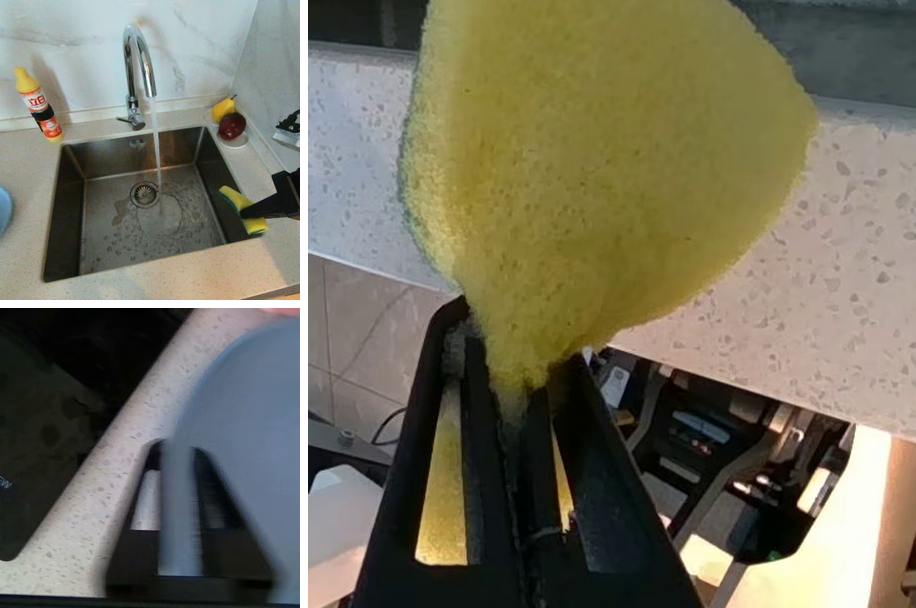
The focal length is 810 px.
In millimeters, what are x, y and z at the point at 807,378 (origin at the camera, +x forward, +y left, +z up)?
(303, -66, -27)

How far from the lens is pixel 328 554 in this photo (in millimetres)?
382

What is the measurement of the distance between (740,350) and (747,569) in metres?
0.84

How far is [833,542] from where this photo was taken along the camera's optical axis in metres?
1.01

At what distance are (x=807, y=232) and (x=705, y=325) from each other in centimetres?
4.9

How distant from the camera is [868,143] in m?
0.27

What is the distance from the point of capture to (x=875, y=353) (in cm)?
29.1

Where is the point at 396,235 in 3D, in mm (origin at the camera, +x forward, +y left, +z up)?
(357, 98, 31)

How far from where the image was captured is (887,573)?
1.00 metres

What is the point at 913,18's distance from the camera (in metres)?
0.42

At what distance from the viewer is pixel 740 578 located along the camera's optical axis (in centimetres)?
108.5

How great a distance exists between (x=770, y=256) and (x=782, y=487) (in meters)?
0.87

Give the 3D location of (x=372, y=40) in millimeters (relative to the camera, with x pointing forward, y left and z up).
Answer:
(365, 111, 123)

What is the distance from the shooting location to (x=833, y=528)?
1.00m

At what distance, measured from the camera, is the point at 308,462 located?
18.60 inches

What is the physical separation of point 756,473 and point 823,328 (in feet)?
2.71

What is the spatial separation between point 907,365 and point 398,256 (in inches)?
8.23
